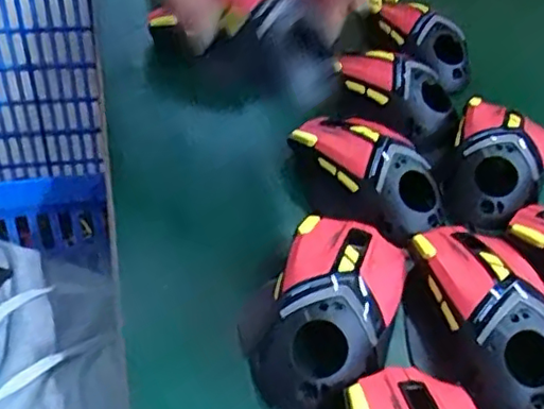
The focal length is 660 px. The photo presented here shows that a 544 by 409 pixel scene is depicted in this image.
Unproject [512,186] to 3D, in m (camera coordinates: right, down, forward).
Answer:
(0.150, -0.011, 0.406)

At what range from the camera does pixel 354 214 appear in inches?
15.62

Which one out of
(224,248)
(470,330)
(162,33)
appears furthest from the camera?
(162,33)

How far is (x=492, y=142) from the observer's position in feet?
1.404

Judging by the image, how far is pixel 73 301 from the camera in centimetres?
48.8

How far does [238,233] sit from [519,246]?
0.167m

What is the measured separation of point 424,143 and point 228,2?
0.181 m

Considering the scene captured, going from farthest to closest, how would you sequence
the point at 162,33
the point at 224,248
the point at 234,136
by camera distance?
the point at 162,33, the point at 234,136, the point at 224,248

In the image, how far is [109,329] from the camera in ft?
1.503

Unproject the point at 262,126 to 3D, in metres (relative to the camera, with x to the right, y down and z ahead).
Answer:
(-0.006, -0.052, 0.447)

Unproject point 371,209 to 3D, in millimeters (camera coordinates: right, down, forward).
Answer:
(60, 3, 392)

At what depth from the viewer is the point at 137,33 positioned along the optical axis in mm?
544

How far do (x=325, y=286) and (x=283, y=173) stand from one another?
4.98 inches

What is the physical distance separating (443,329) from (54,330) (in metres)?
0.273

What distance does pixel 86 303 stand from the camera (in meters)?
0.488

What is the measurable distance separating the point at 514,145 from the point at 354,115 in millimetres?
112

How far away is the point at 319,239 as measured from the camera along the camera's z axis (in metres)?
0.361

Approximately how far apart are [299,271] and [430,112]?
19.5 cm

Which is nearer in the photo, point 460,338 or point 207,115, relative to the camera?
point 460,338

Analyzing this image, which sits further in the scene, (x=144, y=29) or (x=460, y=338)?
(x=144, y=29)

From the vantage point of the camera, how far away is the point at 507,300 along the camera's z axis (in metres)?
0.325

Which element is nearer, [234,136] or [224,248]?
[224,248]

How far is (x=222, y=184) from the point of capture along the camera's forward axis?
43.2cm
